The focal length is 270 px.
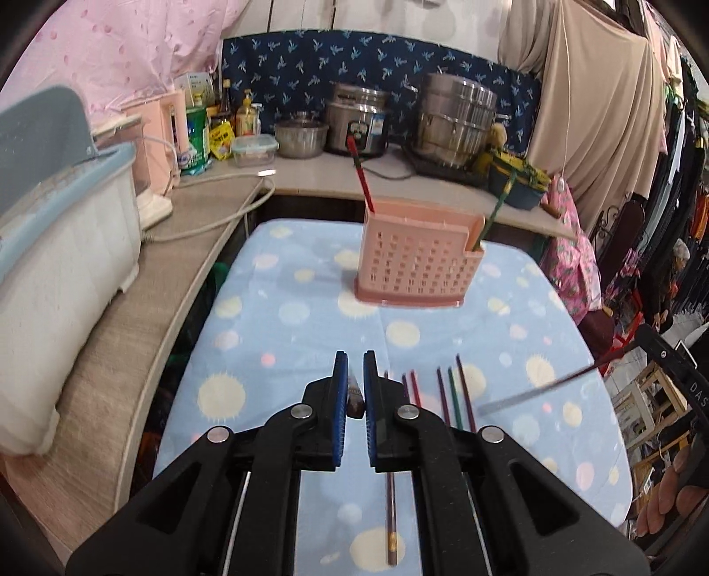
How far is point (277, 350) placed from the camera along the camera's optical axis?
334 millimetres

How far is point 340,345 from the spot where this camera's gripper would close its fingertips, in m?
0.228

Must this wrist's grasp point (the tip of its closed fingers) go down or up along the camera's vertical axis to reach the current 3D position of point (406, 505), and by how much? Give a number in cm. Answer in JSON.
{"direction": "down", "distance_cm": 18.8}

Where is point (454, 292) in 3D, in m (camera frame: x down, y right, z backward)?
(0.008, 0.158, -0.417)

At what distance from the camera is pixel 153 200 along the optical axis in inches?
16.77

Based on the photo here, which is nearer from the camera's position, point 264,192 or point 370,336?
point 370,336

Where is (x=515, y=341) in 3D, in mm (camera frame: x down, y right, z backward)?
(88, 262, -385)

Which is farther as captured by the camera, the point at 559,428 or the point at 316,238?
the point at 316,238

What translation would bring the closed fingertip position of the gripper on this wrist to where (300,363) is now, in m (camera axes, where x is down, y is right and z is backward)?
(0.060, -0.068, -0.196)

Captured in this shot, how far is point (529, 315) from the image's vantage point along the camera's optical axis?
43.4 centimetres

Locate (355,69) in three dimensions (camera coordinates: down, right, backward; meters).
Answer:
(-0.889, -0.001, -0.849)

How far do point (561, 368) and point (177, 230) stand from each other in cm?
70.4

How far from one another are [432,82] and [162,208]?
83.8 cm

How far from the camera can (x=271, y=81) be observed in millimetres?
877

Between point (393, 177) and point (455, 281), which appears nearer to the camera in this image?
point (455, 281)

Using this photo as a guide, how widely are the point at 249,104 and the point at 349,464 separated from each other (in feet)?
3.624

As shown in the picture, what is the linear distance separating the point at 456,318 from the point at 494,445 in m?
0.378

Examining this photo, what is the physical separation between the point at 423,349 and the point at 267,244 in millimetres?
343

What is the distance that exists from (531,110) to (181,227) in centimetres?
139.3

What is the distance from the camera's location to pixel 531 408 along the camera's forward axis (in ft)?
0.970

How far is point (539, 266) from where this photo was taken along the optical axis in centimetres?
93.3

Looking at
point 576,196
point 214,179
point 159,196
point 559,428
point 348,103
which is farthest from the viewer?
point 576,196

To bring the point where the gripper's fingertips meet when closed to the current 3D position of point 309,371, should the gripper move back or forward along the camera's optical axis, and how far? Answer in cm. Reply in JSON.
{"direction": "forward", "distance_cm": 18.9}

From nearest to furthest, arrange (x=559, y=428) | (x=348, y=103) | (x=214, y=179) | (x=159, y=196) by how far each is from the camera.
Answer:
(x=559, y=428) → (x=159, y=196) → (x=214, y=179) → (x=348, y=103)

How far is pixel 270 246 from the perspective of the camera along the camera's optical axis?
0.498m

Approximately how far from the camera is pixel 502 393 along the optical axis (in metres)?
0.315

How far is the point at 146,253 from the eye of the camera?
1.136 ft
